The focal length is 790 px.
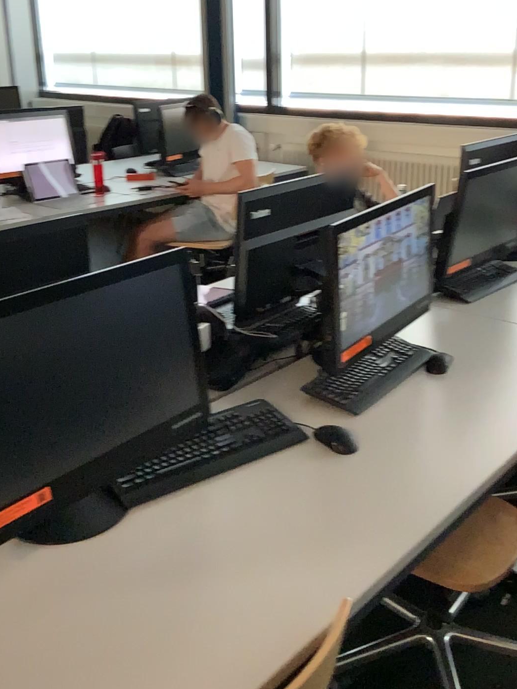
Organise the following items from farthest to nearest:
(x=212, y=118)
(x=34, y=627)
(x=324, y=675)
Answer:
(x=212, y=118) → (x=34, y=627) → (x=324, y=675)

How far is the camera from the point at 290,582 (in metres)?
1.34

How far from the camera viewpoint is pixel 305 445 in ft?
5.85

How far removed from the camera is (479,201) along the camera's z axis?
2660mm

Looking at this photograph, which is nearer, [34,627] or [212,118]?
[34,627]

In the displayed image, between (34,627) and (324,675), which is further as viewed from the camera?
(34,627)

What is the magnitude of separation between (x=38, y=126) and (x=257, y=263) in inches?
122

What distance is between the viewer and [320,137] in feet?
8.94

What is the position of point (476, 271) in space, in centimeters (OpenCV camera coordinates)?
(80, -27, 287)

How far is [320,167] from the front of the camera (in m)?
2.59

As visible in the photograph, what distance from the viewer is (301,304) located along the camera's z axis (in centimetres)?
199

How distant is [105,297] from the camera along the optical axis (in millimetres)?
1459

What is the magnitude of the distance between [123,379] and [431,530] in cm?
65

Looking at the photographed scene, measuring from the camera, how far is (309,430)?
6.01 feet

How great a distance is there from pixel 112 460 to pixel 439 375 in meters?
0.96

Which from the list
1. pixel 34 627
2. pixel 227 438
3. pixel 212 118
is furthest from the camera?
pixel 212 118

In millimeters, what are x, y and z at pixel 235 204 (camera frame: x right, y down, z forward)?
(-68, -403, 2261)

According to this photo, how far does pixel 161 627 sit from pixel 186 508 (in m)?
0.33

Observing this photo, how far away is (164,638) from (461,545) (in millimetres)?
977

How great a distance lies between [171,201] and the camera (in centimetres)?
481

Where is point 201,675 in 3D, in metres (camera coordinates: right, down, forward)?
(-0.08, 0.47, 1.16)

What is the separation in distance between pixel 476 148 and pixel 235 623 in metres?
2.10

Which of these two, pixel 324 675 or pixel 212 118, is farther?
pixel 212 118
